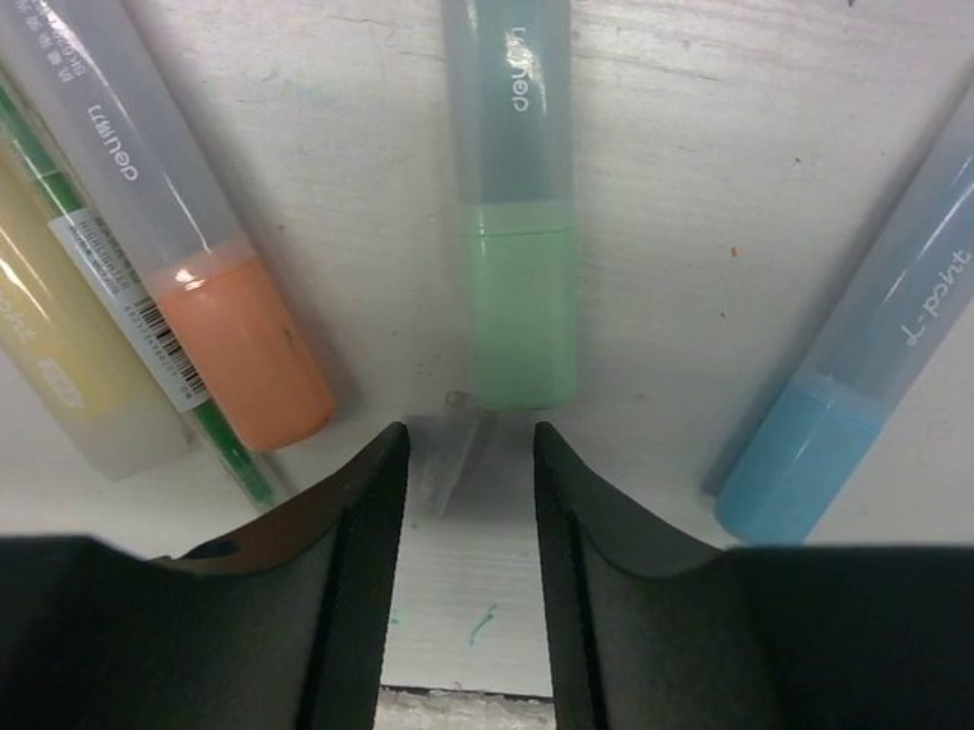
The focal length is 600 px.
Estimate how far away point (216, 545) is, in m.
0.080
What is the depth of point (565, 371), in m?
0.129
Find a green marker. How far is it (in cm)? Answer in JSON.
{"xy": [509, 46], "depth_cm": 10.6}
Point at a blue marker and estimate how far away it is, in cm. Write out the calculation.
Position in the image: (910, 289)
Edge pixels: (839, 303), (927, 358)
Size in the image = √((927 − 839)² + (358 − 303)²) = 104 px
Physical size ≈ 2.2 cm
Depth = focal length × physical size / size in the image = 600 × 2.2 / 104 = 12.7 cm
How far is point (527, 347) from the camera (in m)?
0.126
